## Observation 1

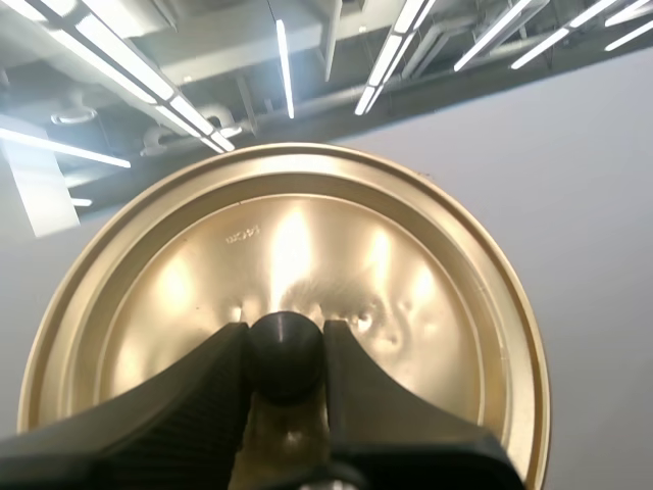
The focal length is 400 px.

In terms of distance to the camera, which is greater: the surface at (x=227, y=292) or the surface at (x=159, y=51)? the surface at (x=159, y=51)
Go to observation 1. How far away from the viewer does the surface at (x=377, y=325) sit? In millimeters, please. 146 millimeters
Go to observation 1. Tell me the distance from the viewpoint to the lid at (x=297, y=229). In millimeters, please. 156 millimeters
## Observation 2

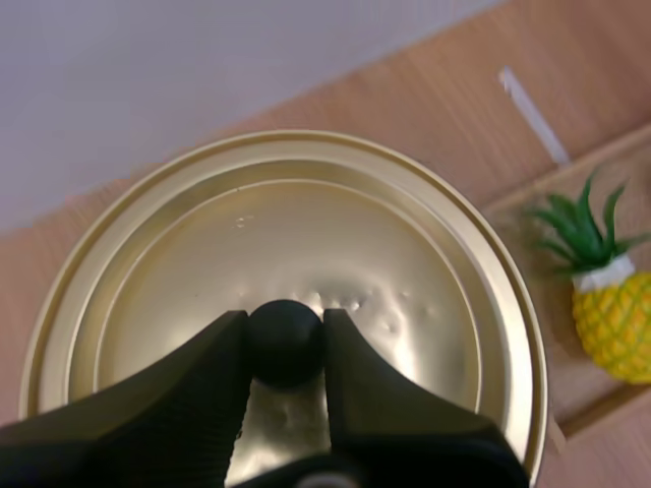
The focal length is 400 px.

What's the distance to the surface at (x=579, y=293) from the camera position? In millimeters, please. 249 millimeters
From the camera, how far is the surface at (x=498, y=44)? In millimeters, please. 329 millimeters
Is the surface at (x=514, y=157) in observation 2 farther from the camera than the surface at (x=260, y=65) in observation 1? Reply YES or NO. NO
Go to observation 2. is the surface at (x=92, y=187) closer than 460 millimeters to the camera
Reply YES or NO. YES
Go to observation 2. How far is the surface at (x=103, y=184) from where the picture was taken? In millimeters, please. 293 millimeters
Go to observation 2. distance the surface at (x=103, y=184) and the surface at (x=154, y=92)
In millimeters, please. 81 millimeters
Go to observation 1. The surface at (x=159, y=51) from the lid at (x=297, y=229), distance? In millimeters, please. 3915 millimeters
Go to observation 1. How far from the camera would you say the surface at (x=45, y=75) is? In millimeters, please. 2996 millimeters
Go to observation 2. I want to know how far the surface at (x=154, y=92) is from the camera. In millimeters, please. 304 millimeters
